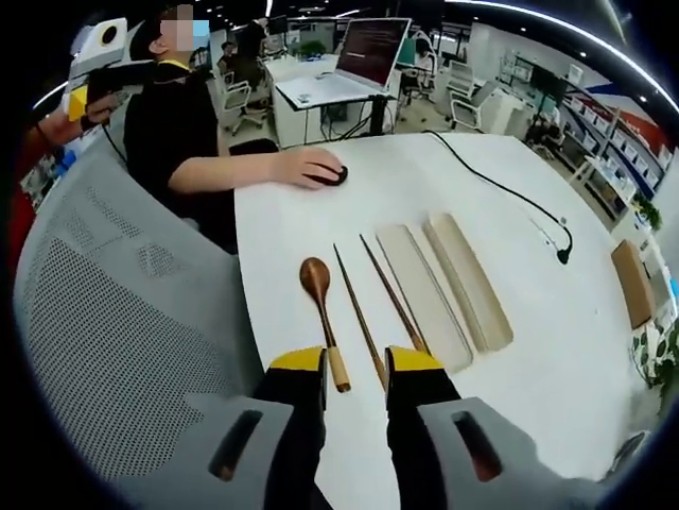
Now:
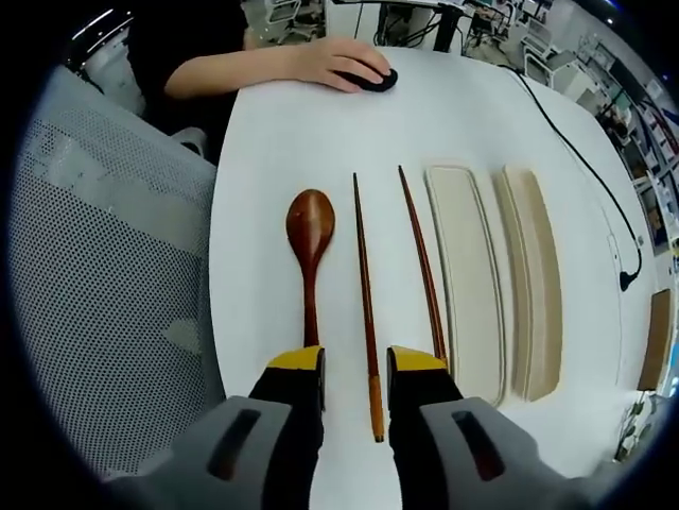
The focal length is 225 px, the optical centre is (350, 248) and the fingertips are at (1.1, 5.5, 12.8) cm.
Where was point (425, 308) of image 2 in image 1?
[399, 318]
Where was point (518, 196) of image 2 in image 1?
[440, 232]
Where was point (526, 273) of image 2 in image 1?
[459, 280]
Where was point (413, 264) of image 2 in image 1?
[382, 291]
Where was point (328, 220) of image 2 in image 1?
[325, 273]
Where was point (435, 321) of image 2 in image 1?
[407, 324]
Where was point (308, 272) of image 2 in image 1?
[320, 305]
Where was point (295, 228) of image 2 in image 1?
[307, 282]
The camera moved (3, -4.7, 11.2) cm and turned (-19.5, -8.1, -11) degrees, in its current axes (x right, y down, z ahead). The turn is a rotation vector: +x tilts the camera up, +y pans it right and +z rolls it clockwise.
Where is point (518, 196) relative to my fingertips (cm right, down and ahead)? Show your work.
Same point in image 1: (440, 232)
Lens distortion: too large to triangulate
Depth: about 18.2 cm
Right of the camera: about 17.4 cm
Down from the camera: about -5.5 cm
From the fingertips = (right, down, depth) - fingertips = (17.4, -5.5, 18.2) - (1.1, 5.5, 12.8) = (16.3, -11.0, 5.4) cm
Is that point where the fingertips would close? no
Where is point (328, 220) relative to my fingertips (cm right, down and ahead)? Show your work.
Same point in image 1: (325, 273)
Lens distortion: small
Without the rotation = (325, 273) rotated by (19.5, 8.1, 11) degrees = (360, 194)
Shift in x = 360 - 328 = 32 px
Pixels from centre = 360 - 350 = 10 px
Depth = (focal length * move right - pixels from centre * move ahead) / shift = (225 * 3 - 10 * 11.2) / 32 = (675 - 112) / 32 = 563 / 32 = 17.6 cm
Right of the camera = (x - centre x) * depth / focal length = (328 - 350) * 17.6 / 225 = -1.7 cm
Down from the camera = (y - centre y) * depth / focal length = (220 - 248) * 17.6 / 225 = -2.2 cm
From the fingertips = (right, down, depth) - fingertips = (-1.7, -2.2, 17.6) - (1.1, 5.5, 12.8) = (-2.8, -7.7, 4.8) cm
Is that point where the fingertips would close? no
